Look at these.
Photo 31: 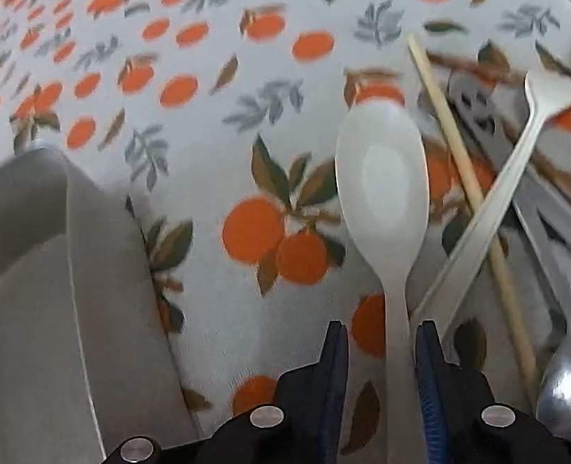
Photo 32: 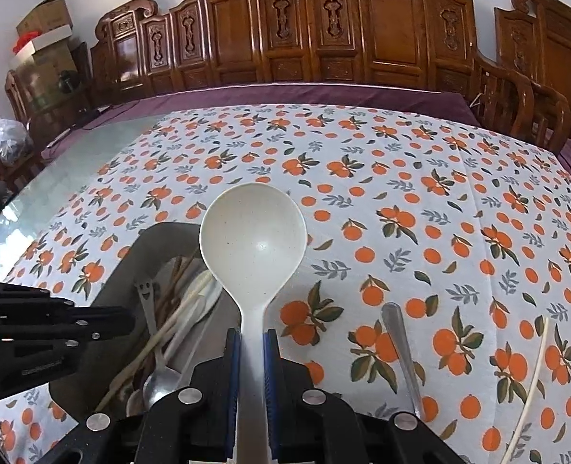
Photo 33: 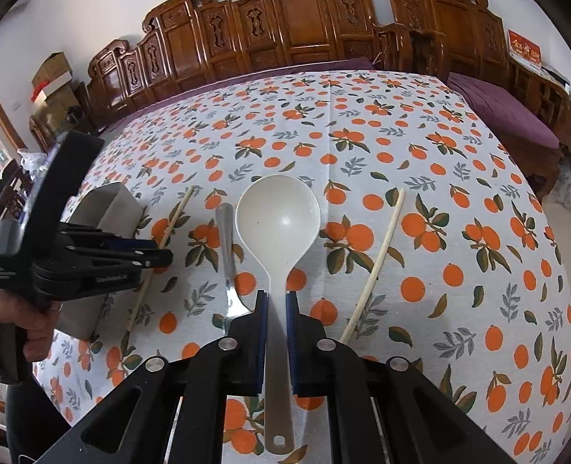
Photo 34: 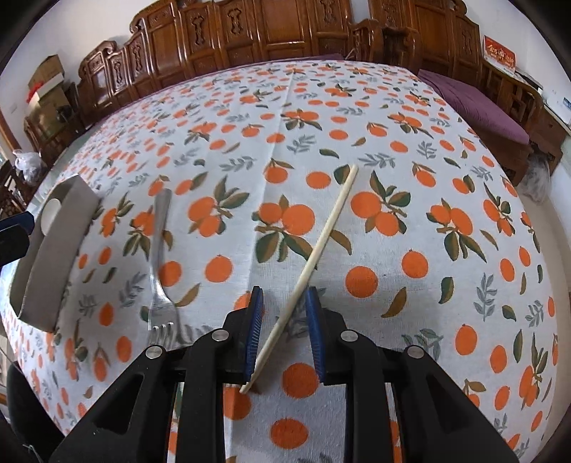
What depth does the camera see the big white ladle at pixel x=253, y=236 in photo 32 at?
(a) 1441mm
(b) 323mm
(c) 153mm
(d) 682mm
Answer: (c)
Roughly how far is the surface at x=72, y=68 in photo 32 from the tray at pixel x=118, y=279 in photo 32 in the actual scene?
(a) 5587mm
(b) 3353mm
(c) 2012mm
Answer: (c)
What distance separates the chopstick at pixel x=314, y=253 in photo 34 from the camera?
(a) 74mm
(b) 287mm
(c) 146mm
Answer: (c)
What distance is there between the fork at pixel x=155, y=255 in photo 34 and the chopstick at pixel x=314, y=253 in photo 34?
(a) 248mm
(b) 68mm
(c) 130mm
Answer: (c)
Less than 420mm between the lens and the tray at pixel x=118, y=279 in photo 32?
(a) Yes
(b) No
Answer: (a)
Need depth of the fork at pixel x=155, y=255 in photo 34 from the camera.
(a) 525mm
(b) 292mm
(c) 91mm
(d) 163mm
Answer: (d)
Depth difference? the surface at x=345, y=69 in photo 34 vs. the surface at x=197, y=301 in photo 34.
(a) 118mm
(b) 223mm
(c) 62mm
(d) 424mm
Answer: (b)
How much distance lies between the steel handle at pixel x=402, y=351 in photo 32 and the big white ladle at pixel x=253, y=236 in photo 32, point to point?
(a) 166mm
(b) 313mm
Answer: (a)
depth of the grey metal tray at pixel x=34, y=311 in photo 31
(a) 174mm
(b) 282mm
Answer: (a)
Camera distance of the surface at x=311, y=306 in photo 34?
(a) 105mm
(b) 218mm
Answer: (a)
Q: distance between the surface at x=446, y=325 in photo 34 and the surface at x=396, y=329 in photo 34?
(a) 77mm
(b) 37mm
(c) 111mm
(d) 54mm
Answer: (b)
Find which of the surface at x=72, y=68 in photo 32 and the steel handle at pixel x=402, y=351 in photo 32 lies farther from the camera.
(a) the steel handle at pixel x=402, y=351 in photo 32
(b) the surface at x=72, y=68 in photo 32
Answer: (b)
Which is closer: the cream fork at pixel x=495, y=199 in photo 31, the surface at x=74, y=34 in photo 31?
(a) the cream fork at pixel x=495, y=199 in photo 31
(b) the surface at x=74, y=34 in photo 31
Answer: (a)
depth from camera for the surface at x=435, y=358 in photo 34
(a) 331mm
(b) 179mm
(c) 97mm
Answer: (c)
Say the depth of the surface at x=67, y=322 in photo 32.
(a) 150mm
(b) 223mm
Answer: (a)
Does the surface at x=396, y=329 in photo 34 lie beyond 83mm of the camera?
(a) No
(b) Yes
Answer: (b)
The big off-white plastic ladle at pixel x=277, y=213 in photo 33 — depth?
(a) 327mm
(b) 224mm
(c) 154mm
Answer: (c)
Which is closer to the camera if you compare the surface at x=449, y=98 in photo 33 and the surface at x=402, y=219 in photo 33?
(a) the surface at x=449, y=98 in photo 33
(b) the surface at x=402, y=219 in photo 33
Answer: (b)
